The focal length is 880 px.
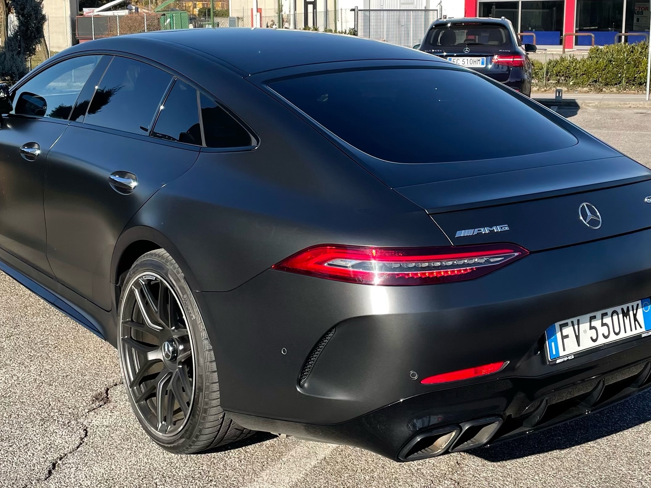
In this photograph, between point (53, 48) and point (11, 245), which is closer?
point (11, 245)

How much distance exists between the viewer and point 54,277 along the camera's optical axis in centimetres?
427

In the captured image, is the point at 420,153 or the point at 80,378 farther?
the point at 80,378

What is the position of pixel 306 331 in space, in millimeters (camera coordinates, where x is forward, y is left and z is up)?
(2746, 61, -273)

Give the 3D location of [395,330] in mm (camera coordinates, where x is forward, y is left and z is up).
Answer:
(2605, -208, -256)

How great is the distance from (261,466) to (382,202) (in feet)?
3.93

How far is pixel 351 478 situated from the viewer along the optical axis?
324 cm

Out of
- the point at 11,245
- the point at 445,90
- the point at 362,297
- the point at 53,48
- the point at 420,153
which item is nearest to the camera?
the point at 362,297

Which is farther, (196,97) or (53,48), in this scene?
(53,48)

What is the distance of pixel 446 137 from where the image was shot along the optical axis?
3.30 metres

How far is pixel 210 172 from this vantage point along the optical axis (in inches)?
126

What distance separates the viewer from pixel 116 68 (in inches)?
160

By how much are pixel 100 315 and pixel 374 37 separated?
30565mm

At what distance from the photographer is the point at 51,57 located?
4.79 meters

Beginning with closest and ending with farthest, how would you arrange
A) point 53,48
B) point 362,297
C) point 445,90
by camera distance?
1. point 362,297
2. point 445,90
3. point 53,48

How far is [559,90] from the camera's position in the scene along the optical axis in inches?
701

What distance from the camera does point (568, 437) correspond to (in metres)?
3.54

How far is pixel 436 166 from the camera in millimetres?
3031

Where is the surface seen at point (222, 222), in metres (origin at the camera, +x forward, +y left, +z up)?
(3.03, 0.35, 0.07)

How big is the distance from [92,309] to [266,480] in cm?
122

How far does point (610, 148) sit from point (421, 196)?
1229 millimetres

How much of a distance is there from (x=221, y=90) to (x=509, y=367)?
1.52 m

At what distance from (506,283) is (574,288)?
26cm
